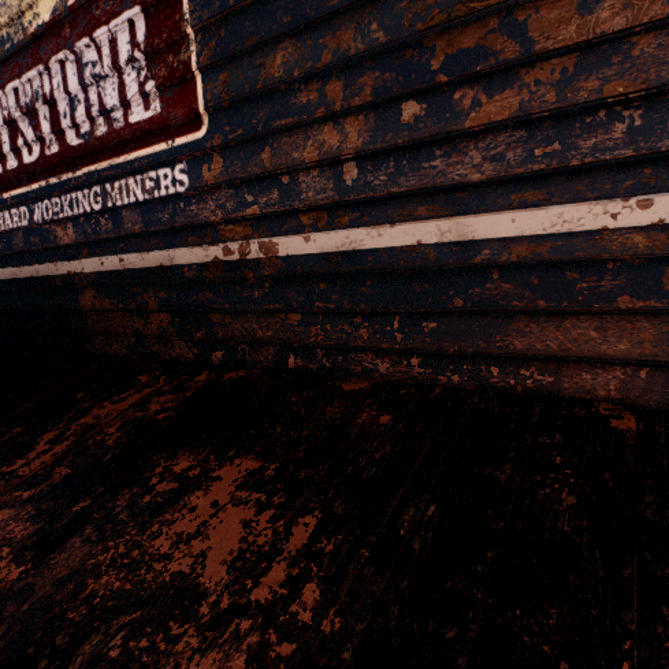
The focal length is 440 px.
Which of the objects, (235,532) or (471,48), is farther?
(471,48)

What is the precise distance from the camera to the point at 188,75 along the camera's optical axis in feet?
8.80

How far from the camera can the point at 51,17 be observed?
3.26 m

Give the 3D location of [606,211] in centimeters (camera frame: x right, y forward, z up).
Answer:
(105, 164, 47)

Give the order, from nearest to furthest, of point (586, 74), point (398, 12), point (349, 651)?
point (349, 651)
point (586, 74)
point (398, 12)

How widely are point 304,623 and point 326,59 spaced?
2.36 meters

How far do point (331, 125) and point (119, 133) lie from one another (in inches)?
69.8

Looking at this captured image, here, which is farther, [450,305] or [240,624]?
[450,305]

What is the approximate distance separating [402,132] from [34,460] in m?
2.64

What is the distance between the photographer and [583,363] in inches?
72.1

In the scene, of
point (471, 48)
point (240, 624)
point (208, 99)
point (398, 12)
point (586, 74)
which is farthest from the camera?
point (208, 99)

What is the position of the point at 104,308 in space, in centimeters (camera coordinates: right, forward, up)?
(-193, 381, 22)

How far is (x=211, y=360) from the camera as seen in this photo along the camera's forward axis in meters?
3.20

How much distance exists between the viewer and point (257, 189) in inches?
103

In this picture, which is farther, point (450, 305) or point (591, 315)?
point (450, 305)

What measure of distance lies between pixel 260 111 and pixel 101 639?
2.45m

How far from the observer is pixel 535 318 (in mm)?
1897

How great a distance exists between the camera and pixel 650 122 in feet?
5.00

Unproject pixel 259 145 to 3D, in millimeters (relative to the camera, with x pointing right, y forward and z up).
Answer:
(-419, 2525, 1068)

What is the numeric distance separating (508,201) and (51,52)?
3.54 metres

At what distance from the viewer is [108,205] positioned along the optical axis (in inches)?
135

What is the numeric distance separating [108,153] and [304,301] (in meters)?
1.97

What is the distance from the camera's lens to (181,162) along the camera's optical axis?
2910mm
